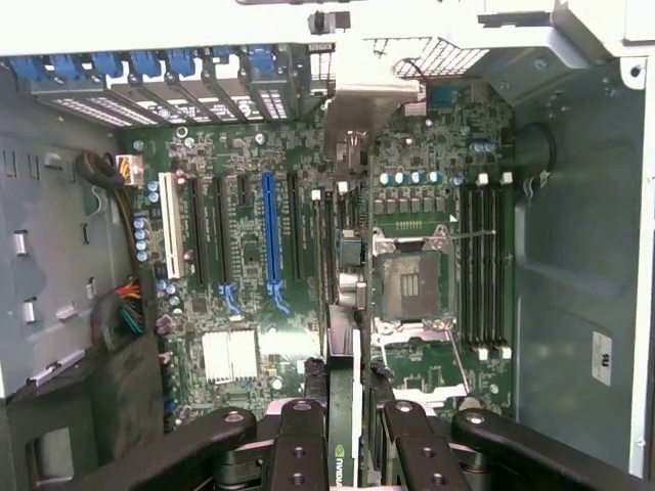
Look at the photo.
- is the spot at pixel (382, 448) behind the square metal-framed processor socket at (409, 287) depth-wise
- no
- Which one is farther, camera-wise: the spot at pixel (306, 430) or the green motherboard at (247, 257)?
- the green motherboard at (247, 257)
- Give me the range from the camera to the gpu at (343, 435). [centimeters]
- approx. 12.5 centimeters
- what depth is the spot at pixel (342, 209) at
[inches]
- approx. 13.3 inches
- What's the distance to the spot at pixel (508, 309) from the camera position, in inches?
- approx. 13.9 inches
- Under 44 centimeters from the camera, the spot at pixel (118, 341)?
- yes
